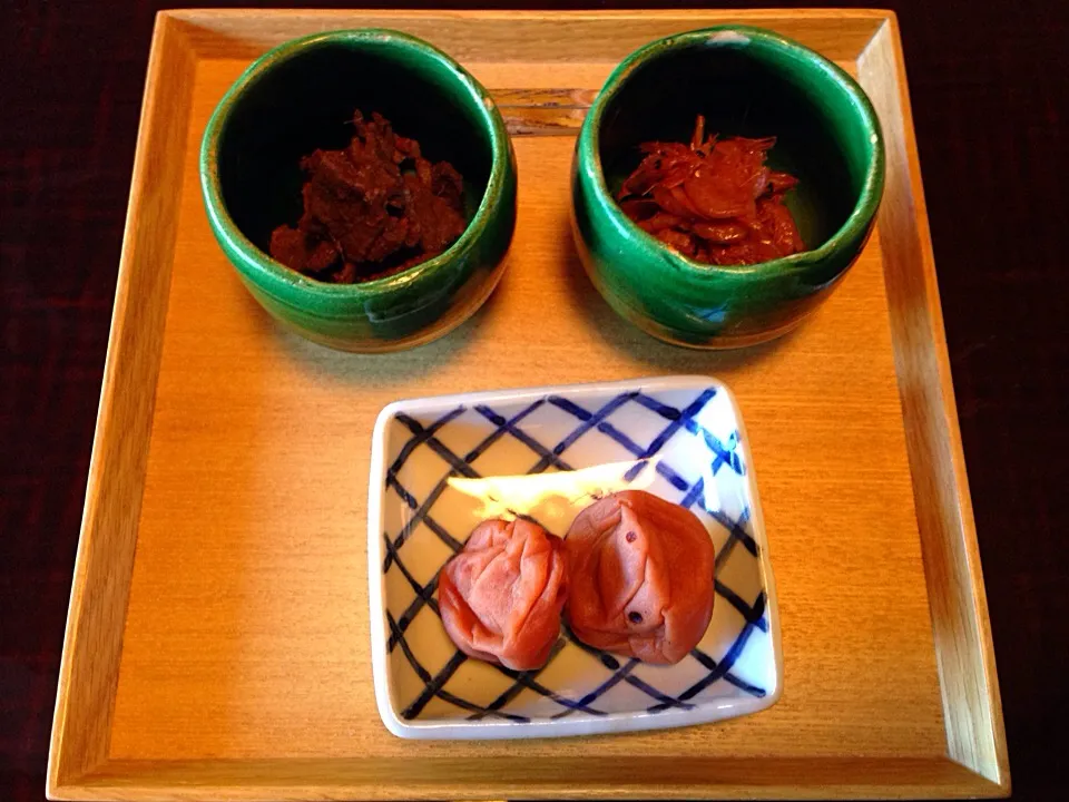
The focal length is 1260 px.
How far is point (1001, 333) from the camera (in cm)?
37.2
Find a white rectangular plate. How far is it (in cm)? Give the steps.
Location: (551, 487)
Opposite edges: (371, 560), (765, 547)
Apparent size = √((765 - 371)² + (560 - 547)²) = 394 px
Actual size ≈ 9.7 cm
Distance = focal length · actual size / apparent size = 1260 · 9.7 / 394 = 31.0 cm
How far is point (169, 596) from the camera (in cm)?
31.9
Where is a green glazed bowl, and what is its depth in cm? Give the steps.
Location: (323, 118)
Opposite edges: (270, 51), (457, 325)
Apparent size = √((457 - 270)² + (325 - 51)²) = 332 px
Actual size ≈ 8.4 cm
Distance = focal length · actual size / apparent size = 1260 · 8.4 / 332 = 31.9 cm
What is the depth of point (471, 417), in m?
0.315
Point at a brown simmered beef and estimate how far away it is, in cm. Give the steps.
Location: (371, 207)
Opposite edges: (271, 254), (455, 169)
Apparent size = √((455 - 271)² + (254 - 169)²) = 203 px
Actual size ≈ 5.3 cm
Distance = focal length · actual size / apparent size = 1260 · 5.3 / 203 = 32.9 cm
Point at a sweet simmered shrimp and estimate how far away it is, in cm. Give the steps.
Location: (713, 199)
Opposite edges: (630, 175), (797, 228)
Apparent size = √((797 - 630)² + (228 - 175)²) = 175 px
Actual size ≈ 4.5 cm
Distance = focal length · actual size / apparent size = 1260 · 4.5 / 175 = 32.4 cm
